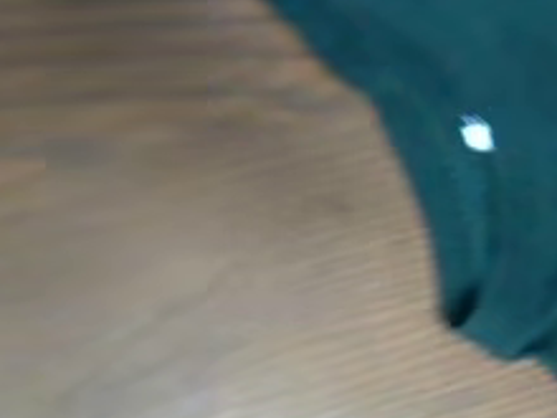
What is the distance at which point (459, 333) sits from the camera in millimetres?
305

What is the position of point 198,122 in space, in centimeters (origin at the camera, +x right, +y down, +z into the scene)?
(-2.7, -3.0, 30.5)

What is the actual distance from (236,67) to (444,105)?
0.266 ft

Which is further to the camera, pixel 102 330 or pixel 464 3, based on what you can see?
pixel 464 3

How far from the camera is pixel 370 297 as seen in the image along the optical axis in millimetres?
302

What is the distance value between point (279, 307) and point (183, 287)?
0.03 metres

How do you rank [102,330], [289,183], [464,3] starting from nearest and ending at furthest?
[102,330] < [289,183] < [464,3]

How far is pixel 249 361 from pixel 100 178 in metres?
0.08

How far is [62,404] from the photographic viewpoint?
0.28m

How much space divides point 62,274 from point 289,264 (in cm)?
7.8

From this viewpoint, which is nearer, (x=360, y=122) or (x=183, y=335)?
(x=183, y=335)

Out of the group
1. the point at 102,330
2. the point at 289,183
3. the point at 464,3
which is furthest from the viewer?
the point at 464,3

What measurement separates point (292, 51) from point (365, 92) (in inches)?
1.24

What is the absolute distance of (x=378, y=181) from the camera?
31.2 cm

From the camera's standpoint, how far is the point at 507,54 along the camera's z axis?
331 millimetres

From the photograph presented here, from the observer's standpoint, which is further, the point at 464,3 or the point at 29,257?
the point at 464,3

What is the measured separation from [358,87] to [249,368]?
0.373 ft

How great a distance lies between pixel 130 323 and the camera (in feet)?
0.94

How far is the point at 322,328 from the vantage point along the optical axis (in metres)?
0.30

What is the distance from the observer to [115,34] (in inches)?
12.05

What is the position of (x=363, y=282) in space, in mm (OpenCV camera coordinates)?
(32, 27, 303)

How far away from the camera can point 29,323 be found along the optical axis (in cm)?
28.1

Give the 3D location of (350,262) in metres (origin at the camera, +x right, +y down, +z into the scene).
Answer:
(0.027, 0.020, 0.304)
